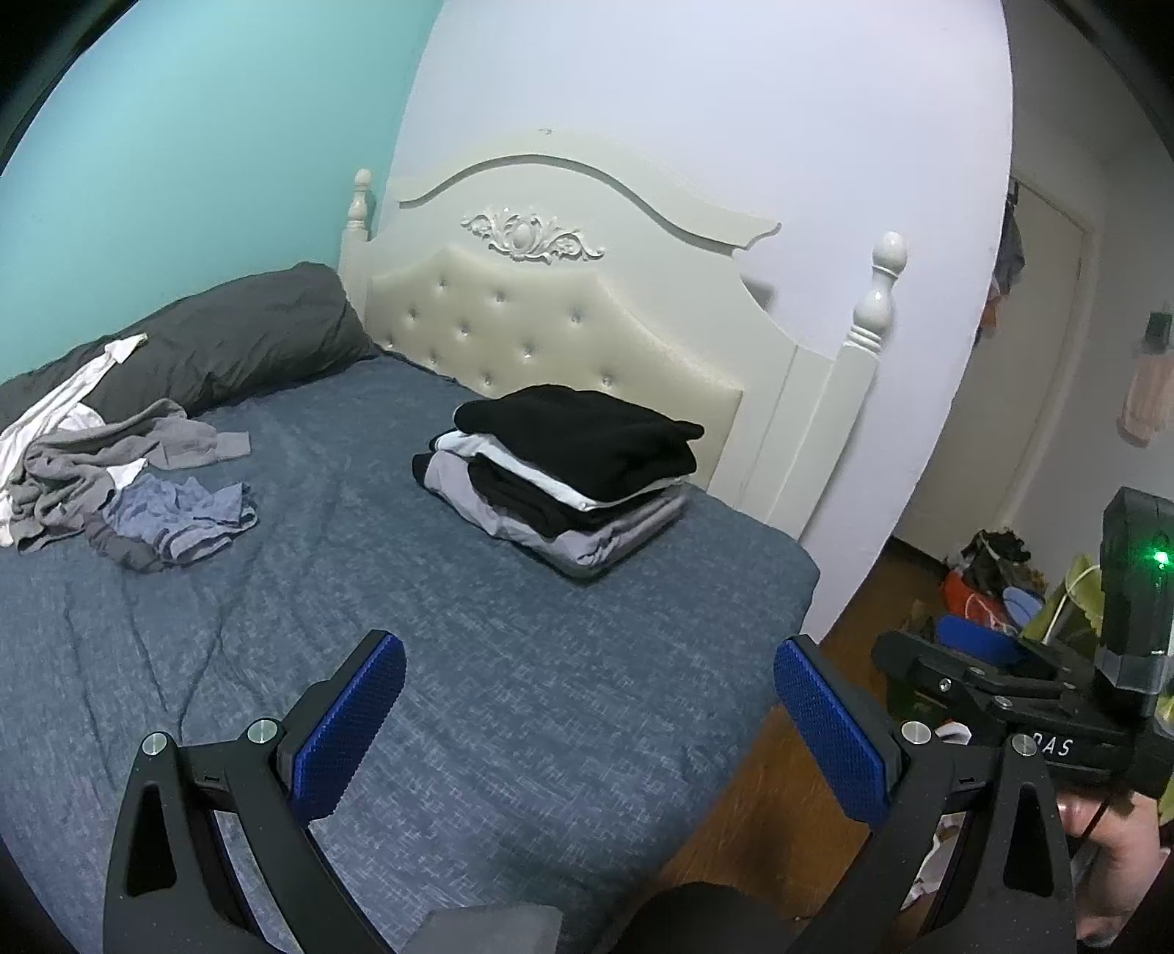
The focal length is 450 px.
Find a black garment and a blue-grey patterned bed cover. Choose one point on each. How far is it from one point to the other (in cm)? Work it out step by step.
Black garment: pixel (605, 445), depth ≈ 51.9 cm
Blue-grey patterned bed cover: pixel (564, 730), depth ≈ 40.0 cm
Offset in the image plane ≈ 29.2 cm
Depth offset = 51.9 − 40.0 = 11.9 cm
Total distance = √(offset in the image plane² + depth offset²) = √(29.2² + 11.9²) = 31.5 cm
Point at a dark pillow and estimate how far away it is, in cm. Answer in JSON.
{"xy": [238, 339], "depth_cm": 75.7}
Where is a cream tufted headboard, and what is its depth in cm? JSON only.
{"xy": [544, 256], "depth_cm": 83.7}
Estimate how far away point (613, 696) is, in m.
0.44
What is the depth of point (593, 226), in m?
0.76
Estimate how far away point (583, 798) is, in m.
0.34
